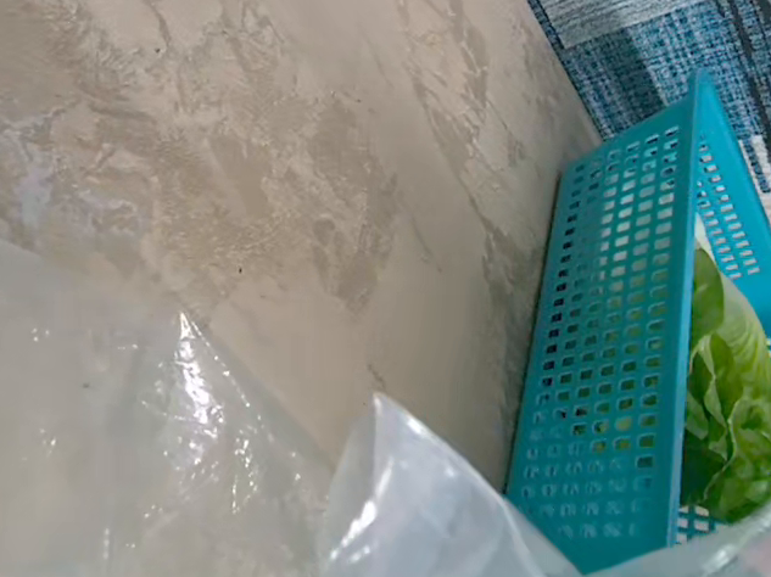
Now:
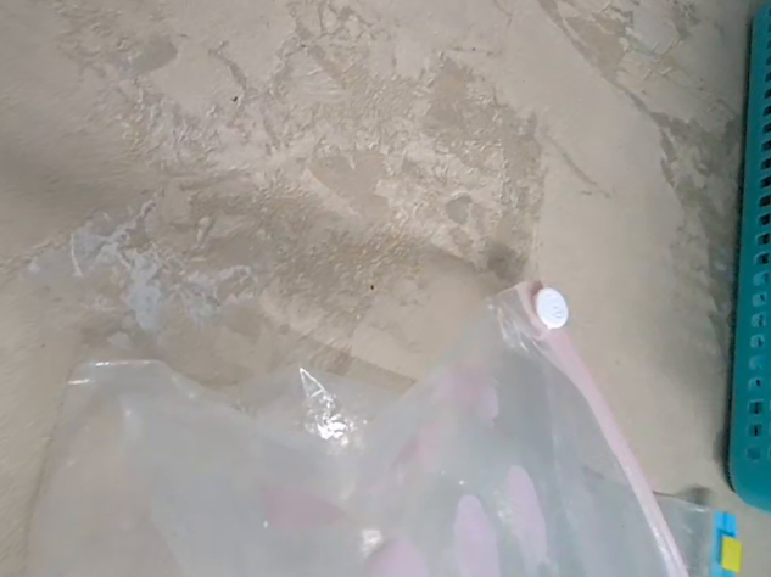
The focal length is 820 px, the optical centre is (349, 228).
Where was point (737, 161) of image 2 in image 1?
[536, 281]
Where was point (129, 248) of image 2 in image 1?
[31, 142]
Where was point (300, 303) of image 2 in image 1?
[175, 258]
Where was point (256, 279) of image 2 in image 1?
[140, 219]
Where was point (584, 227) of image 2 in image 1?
[418, 288]
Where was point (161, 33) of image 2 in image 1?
out of view
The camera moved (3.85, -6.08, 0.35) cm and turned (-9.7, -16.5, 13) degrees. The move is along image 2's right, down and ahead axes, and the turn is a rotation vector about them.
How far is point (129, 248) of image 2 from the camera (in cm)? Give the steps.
Match in image 1: (31, 142)
Lens distortion: small
Without the rotation = (31, 142) rotated by (9.7, 16.5, -13) degrees = (250, 55)
Parallax in y = 55 - 248 = -193 px
Pixels from centre = 55 - 228 = -173 px
Depth = (focal length × move down - pixels from centre × move ahead) / parallax = (820 × (-6.08) - (-173) × 0.35) / (-193) = (-4985.6 - (-60.55)) / (-193) = -4925.05 / (-193) = 25.5 cm
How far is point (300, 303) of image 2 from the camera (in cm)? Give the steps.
Match in image 1: (175, 258)
Lens distortion: small
Without the rotation = (175, 258) rotated by (9.7, 16.5, -13) degrees = (407, 131)
Parallax in y = 131 - 303 = -172 px
Pixels from centre = 131 - 228 = -97 px
Depth = (focal length × move down - pixels from centre × move ahead) / parallax = (820 × (-6.08) - (-97) × 0.35) / (-172) = (-4985.6 - (-33.95)) / (-172) = -4951.65 / (-172) = 28.8 cm
